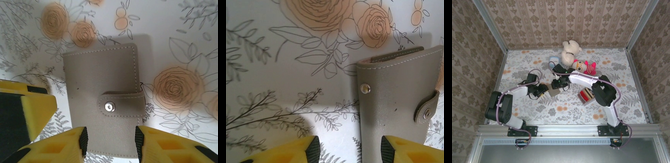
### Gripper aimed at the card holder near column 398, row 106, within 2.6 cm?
no

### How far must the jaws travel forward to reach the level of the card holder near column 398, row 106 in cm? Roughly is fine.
2 cm

